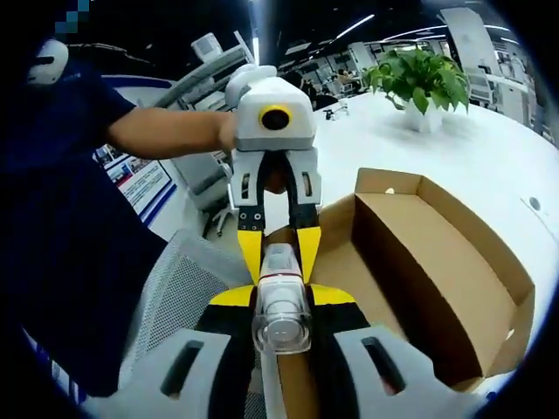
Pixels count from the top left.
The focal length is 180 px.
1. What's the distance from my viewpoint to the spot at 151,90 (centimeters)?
179.8
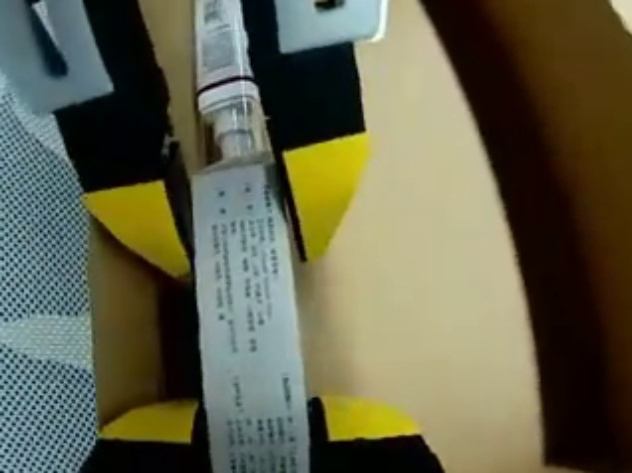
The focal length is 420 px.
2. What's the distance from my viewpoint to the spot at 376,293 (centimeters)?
16.4
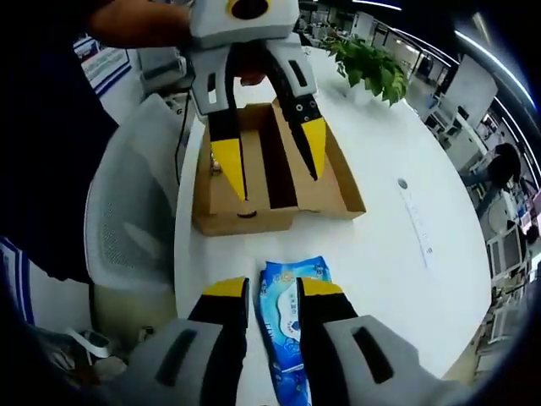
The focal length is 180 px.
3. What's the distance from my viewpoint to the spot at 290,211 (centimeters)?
26.1
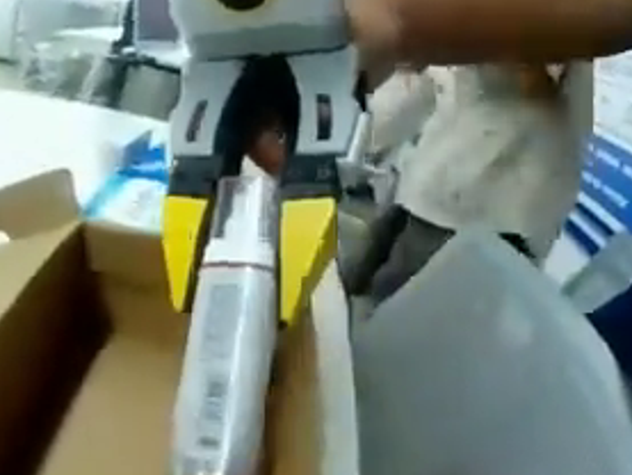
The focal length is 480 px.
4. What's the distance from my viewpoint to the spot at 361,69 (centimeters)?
22.3
